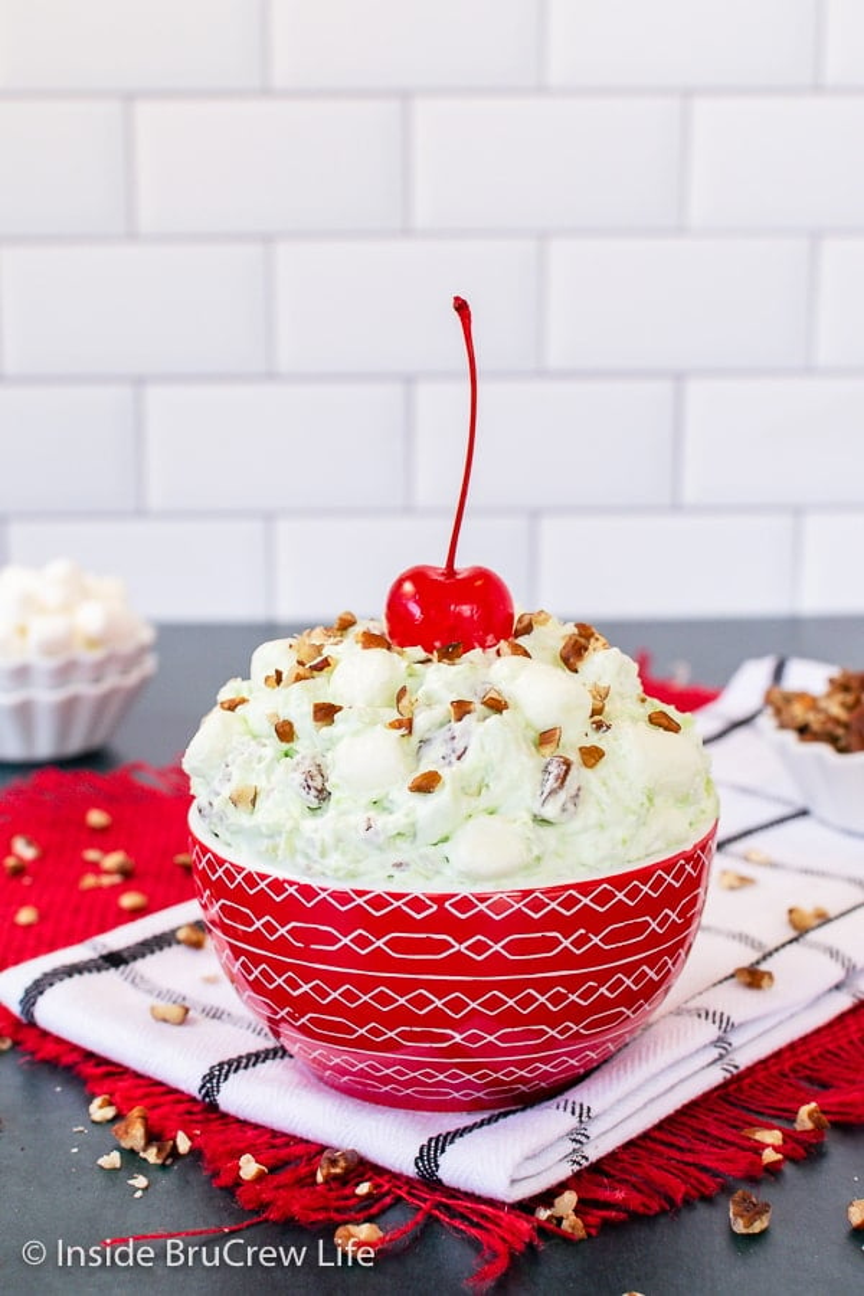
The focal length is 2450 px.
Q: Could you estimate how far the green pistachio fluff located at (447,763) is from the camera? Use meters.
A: Somewhere near 0.448 m.
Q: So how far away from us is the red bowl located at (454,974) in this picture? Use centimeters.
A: Approximately 44.7 cm.
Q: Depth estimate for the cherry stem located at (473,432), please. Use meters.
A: Estimated at 0.484 m.
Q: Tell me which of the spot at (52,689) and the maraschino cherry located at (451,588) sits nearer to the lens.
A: That would be the maraschino cherry located at (451,588).
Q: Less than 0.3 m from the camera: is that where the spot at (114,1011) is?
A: No
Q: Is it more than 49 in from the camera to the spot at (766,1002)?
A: No
